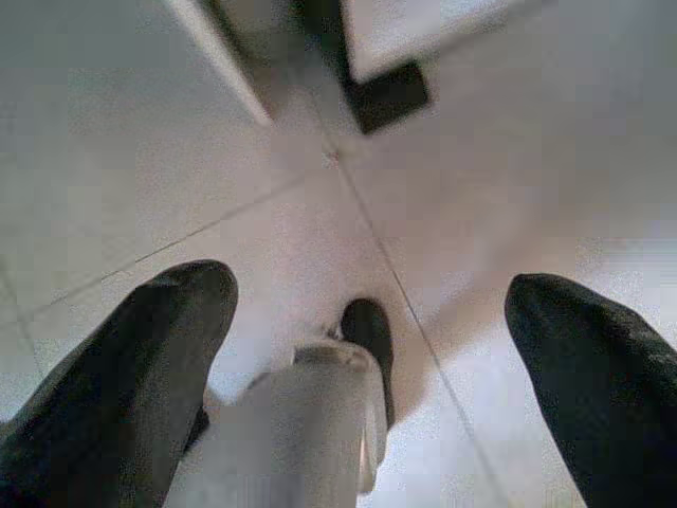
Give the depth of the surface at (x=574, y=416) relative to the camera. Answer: 7.7 cm
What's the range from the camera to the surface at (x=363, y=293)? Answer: 60.7 cm
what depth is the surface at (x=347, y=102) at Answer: 61.3 cm
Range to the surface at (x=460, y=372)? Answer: 59.3 cm
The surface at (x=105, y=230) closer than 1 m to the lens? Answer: yes
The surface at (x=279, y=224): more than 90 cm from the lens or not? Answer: no
